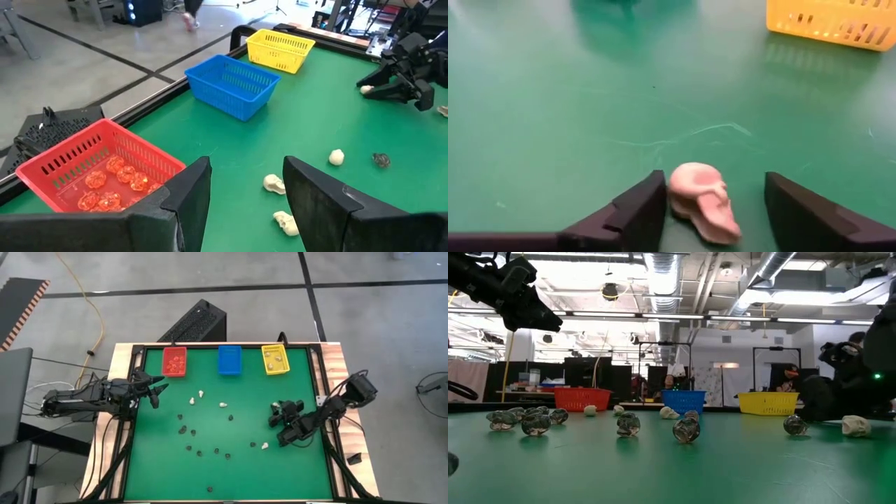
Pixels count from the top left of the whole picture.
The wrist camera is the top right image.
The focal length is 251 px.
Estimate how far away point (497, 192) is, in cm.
10.4
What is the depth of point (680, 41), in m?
0.176
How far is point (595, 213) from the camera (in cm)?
6.9
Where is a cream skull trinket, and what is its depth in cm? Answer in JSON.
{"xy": [703, 202], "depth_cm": 8.9}
